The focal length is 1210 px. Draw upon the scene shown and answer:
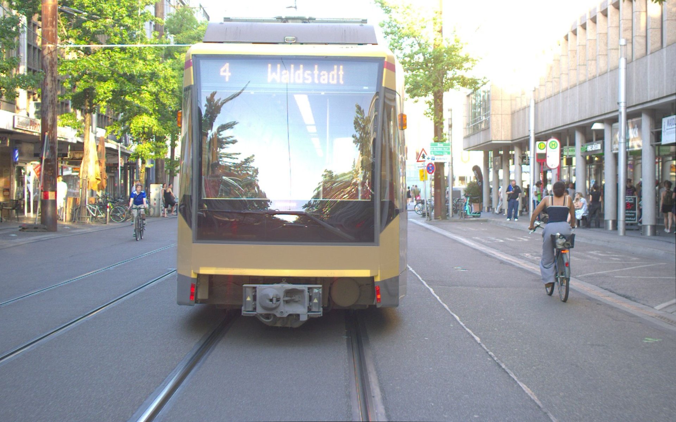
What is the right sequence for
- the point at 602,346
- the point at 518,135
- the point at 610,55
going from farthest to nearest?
the point at 518,135 → the point at 610,55 → the point at 602,346

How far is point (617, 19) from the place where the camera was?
41387 millimetres

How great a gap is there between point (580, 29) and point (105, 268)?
93.7ft

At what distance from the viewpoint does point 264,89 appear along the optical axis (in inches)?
472

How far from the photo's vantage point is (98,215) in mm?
46329

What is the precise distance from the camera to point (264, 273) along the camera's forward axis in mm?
11269

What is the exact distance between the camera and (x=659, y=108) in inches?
1423

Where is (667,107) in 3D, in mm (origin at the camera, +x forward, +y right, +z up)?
(35996, 9905, 2933)

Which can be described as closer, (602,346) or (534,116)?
(602,346)

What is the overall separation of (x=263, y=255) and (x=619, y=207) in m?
31.9

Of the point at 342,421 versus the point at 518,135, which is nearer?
the point at 342,421

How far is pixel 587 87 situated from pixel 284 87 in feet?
114

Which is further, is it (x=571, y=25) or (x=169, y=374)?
(x=571, y=25)

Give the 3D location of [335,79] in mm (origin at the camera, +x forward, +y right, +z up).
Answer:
(12000, -7, 1256)

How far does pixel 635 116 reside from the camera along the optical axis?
36551 mm

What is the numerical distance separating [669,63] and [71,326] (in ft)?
80.7

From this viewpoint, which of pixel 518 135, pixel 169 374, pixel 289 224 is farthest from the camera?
pixel 518 135

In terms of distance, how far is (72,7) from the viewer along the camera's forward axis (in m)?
39.1

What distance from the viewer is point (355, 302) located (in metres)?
12.1

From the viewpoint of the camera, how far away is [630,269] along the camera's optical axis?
23.9 metres

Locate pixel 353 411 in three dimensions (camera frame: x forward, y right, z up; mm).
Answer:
(8247, 120, -1390)

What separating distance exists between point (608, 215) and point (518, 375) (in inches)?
1349

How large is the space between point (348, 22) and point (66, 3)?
26.3m
